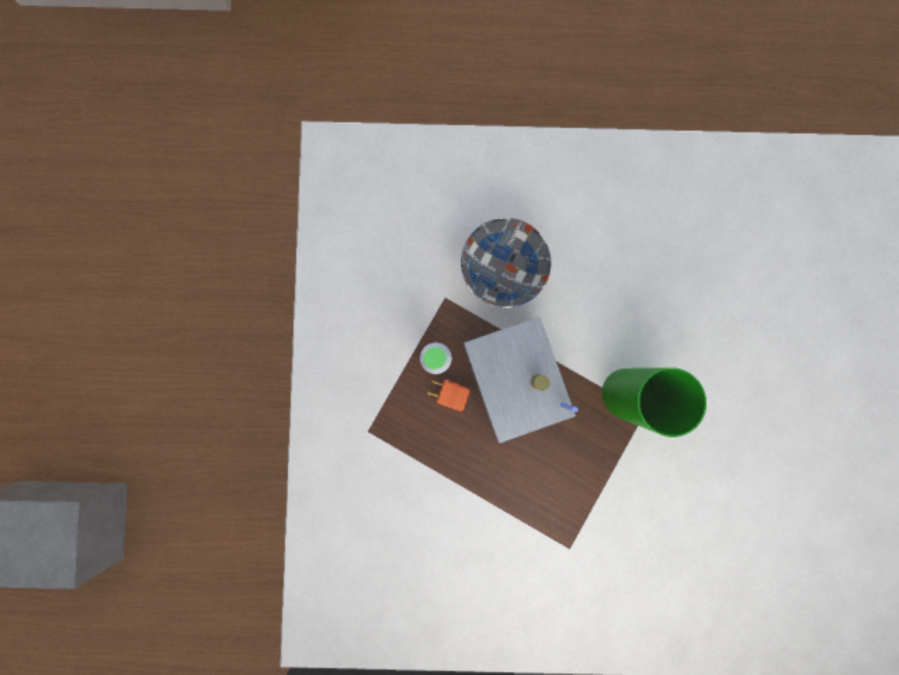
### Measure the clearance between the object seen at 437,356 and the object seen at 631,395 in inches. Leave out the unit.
9.6

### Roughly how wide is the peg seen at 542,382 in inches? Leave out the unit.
0.9

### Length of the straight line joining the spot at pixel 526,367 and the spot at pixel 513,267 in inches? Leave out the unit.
6.5

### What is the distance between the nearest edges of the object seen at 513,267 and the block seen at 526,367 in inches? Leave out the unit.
1.0

